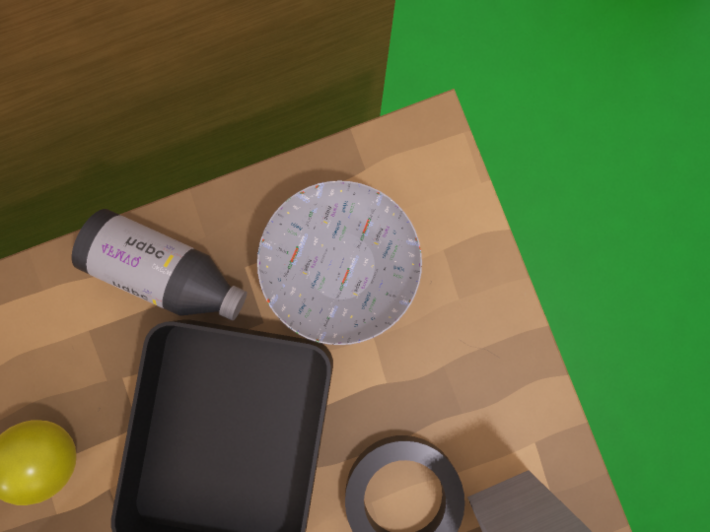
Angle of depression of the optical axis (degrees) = 87
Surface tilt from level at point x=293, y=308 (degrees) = 54
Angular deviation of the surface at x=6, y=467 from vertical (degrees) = 82
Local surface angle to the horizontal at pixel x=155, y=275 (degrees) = 7
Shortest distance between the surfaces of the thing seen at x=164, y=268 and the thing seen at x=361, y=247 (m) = 0.024
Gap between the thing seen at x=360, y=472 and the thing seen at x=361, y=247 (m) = 0.104
